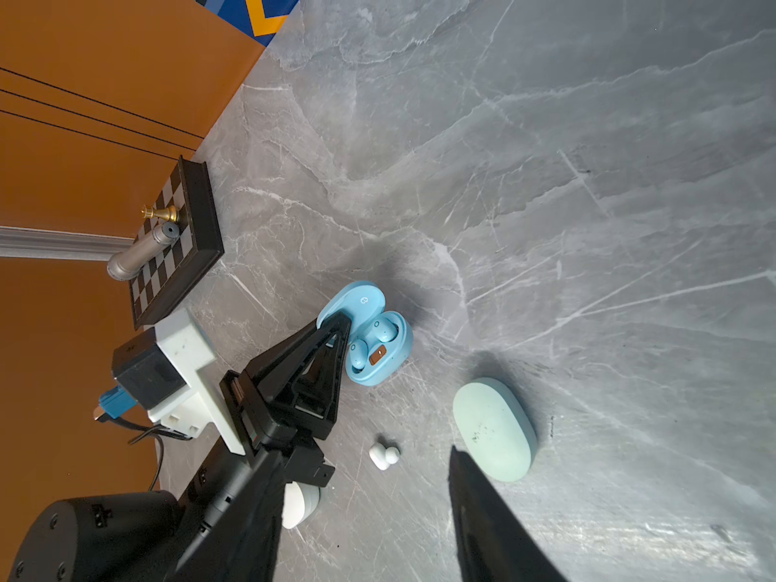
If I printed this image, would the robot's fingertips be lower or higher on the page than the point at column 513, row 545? higher
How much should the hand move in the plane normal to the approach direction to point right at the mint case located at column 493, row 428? right: 3.1 in, down: 3.2 in
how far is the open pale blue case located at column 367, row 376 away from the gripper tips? roughly 5.6 in
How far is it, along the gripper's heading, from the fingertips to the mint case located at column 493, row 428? roughly 3.4 in
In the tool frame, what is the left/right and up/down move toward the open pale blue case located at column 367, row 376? left: 0.1 in, down: 2.9 in
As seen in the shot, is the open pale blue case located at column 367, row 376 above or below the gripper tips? above
